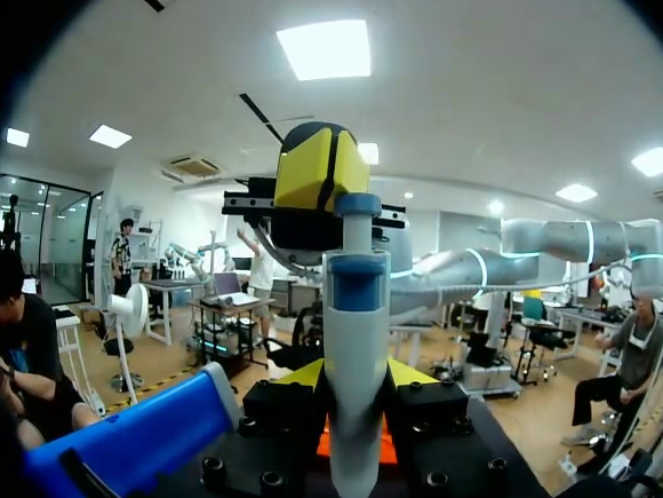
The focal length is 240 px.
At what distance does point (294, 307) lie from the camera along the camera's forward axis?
4.148 meters

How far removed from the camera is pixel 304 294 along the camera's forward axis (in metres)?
4.006

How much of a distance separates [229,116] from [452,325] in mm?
5039

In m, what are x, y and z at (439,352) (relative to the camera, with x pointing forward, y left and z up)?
(2.997, -1.530, -1.460)

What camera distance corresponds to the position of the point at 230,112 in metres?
2.119

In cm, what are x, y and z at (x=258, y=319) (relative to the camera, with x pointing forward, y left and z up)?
(296.2, 95.5, -90.1)

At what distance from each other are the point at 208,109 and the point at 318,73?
124.6cm

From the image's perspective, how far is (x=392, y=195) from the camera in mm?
4453

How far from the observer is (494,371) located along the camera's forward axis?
1576mm

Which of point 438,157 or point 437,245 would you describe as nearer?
point 438,157

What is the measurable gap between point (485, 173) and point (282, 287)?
14.400ft

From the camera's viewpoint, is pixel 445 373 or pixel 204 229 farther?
pixel 204 229

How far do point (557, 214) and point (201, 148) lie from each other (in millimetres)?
6493

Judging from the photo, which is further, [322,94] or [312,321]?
[312,321]

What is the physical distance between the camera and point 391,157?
3.115 meters

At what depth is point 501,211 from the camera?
4.142 meters

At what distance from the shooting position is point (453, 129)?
2.118m

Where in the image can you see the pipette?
[356, 315]
